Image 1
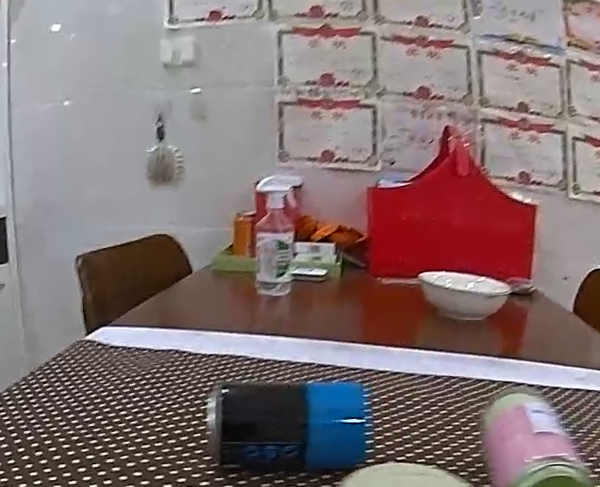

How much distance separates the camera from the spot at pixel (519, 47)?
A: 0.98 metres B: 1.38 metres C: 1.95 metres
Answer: B
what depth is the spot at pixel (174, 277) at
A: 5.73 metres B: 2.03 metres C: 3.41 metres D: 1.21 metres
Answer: D
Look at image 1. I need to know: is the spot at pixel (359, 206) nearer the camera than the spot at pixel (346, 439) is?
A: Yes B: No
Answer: B
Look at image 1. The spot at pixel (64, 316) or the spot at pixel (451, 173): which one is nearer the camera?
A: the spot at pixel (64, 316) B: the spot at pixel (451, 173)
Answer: B
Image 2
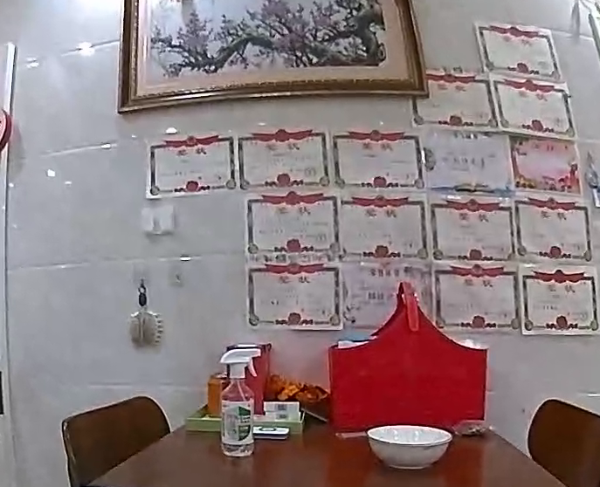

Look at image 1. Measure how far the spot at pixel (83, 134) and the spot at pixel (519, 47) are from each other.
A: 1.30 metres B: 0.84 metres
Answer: A
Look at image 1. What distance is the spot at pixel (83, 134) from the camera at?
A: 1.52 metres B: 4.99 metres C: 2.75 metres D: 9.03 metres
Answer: A
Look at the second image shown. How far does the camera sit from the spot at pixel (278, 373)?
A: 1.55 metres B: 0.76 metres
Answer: A
